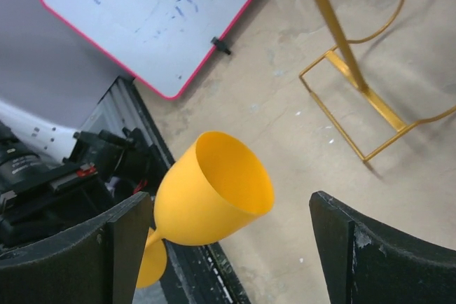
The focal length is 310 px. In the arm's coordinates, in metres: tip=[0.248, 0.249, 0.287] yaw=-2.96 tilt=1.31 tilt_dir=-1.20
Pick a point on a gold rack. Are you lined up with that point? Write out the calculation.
Gold rack: at (356, 81)
Going straight down, the gripper lands at: (360, 243)
Error right in the picture ≈ 0.036 m
Error up in the picture ≈ 0.170 m
Picture right, in the arm's axes = (cos(yaw), sin(yaw)) = (cos(-2.96), sin(-2.96)) = (-0.984, -0.181)
Picture up, in the arm's axes = (-sin(yaw), cos(yaw)) = (0.181, -0.984)
Move = error right * picture right + error up * picture up = 0.036 * (-0.984, -0.181) + 0.170 * (0.181, -0.984) = (-0.005, -0.174) m
New position = tip + move = (0.248, 0.249) + (-0.005, -0.174) = (0.243, 0.075) m
Distance to move = sqrt((-0.005)^2 + (-0.174)^2) = 0.174 m
Lined up (within 0.02 m)? 0.174 >= 0.02, so no
